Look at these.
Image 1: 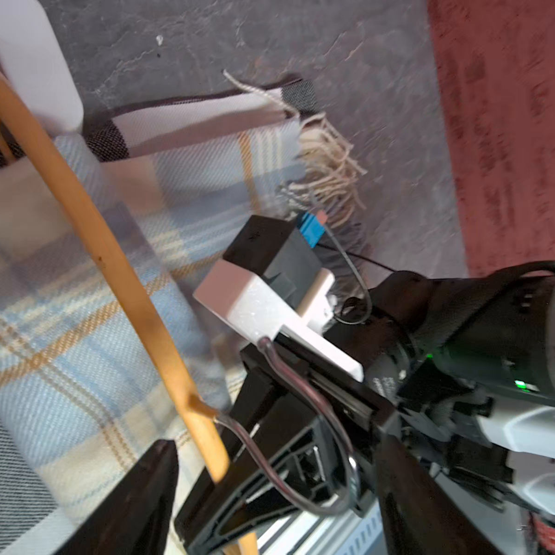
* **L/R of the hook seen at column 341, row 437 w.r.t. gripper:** Right.
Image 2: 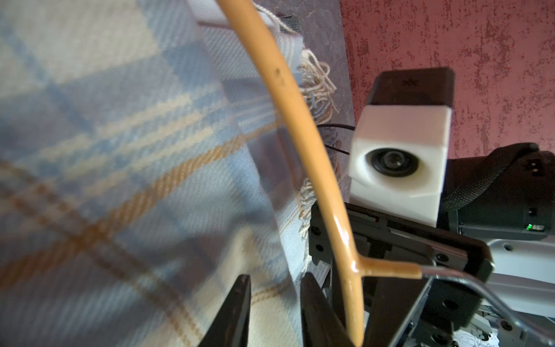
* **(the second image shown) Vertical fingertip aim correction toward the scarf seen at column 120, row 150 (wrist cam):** Up.
